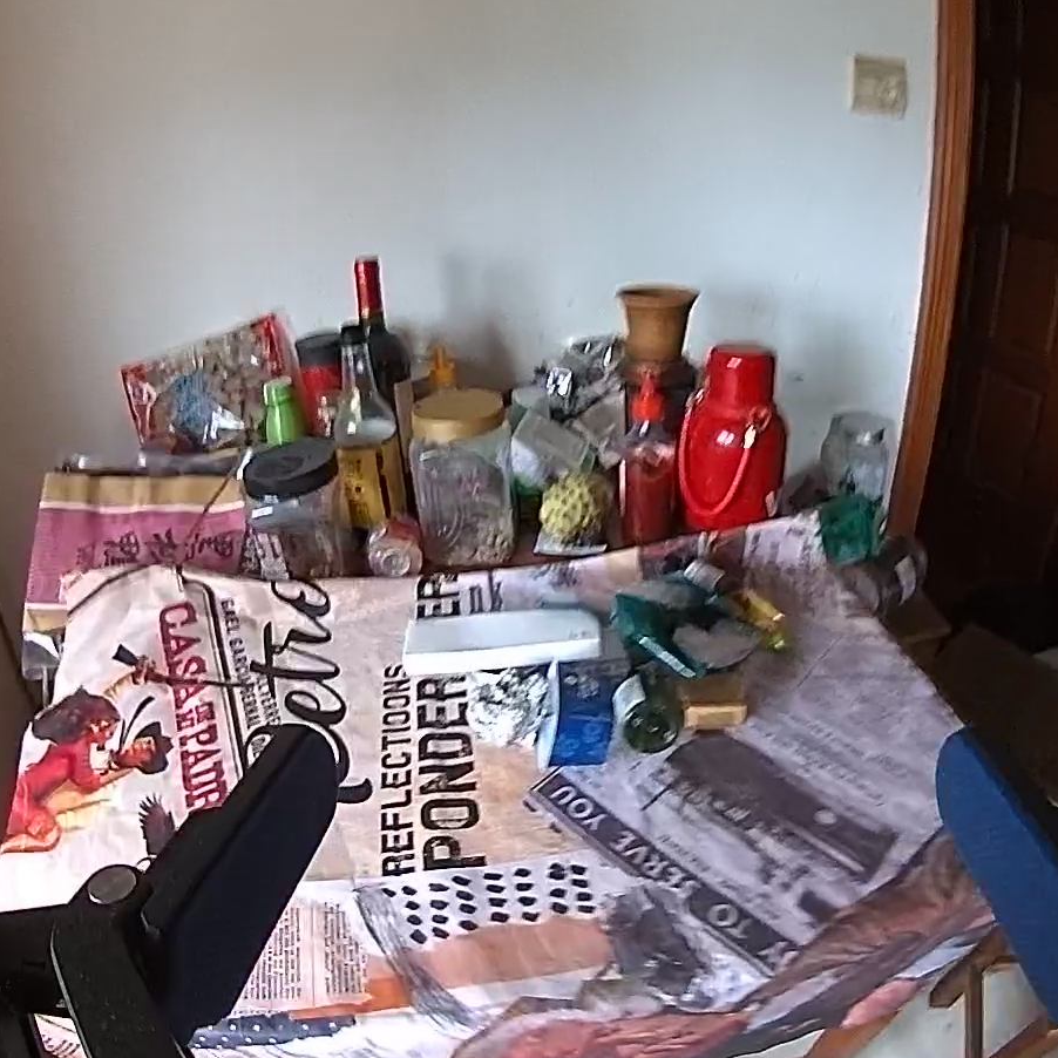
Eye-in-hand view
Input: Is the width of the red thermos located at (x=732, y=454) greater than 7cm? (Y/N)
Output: Y
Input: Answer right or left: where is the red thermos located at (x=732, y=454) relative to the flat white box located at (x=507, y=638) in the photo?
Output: right
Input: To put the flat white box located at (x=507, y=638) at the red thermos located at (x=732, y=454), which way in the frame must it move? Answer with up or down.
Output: up
